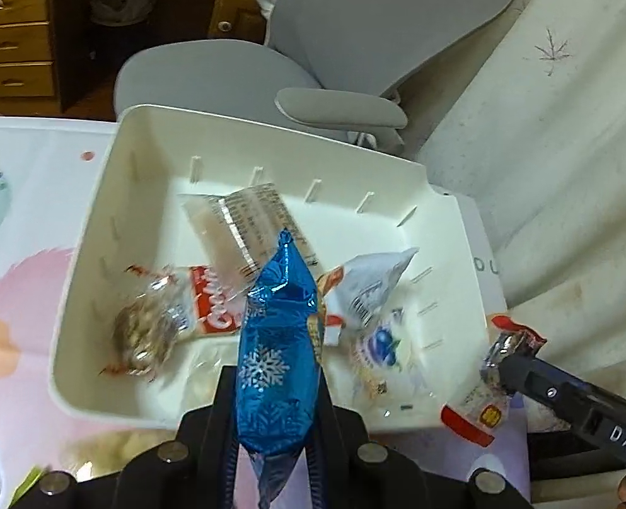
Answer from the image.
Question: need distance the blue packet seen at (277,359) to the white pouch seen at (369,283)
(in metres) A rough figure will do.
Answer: 0.21 metres.

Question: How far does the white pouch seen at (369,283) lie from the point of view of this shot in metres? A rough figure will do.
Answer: 0.29 metres.

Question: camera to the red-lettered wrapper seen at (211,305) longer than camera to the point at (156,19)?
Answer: No.

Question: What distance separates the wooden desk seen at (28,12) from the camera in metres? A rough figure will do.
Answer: 0.74 metres.

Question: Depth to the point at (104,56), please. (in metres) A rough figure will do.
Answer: 1.24 metres.

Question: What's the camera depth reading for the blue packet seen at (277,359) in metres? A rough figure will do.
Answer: 0.09 metres.

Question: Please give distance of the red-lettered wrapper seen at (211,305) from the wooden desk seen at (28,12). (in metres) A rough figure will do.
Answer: 1.14 metres.

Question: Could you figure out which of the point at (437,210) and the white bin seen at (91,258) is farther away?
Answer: The point at (437,210).

